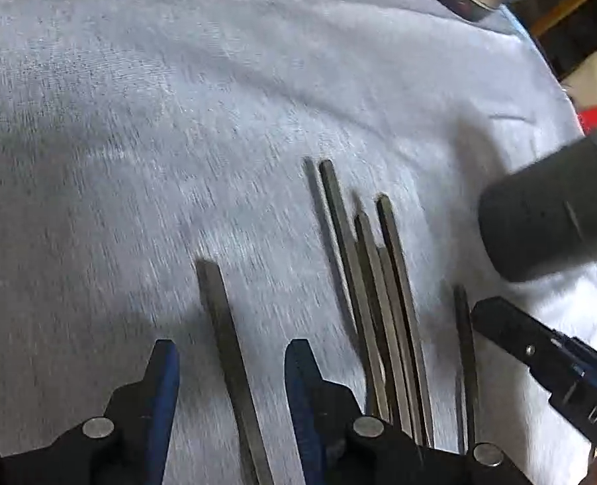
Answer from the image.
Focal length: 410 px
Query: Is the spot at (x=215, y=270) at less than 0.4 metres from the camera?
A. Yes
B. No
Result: A.
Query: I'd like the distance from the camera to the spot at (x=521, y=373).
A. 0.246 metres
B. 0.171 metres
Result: A.
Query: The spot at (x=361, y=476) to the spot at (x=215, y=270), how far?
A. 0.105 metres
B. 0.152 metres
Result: A.
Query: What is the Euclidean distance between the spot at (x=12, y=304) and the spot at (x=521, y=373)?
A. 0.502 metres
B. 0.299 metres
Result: B.
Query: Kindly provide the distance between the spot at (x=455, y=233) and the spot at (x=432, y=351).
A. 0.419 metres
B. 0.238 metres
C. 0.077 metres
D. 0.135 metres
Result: C.
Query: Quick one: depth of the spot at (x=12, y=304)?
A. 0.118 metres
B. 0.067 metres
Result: A.
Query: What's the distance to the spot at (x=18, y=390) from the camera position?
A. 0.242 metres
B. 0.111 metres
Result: B.
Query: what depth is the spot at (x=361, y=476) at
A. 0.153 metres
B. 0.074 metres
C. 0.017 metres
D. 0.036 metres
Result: B.
